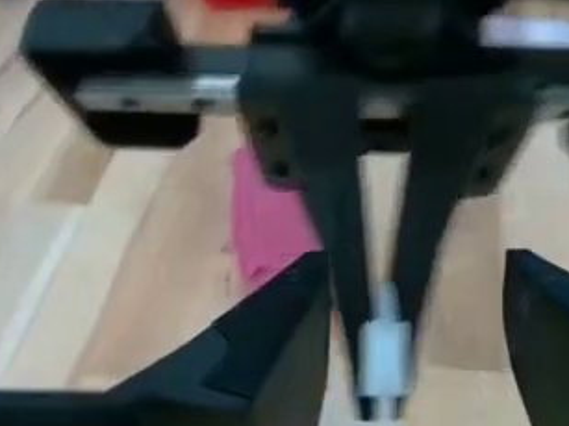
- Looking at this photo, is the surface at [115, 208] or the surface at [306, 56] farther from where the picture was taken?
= surface at [115, 208]
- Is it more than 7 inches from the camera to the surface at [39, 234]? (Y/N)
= Y
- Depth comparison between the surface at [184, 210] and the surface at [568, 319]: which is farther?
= surface at [184, 210]
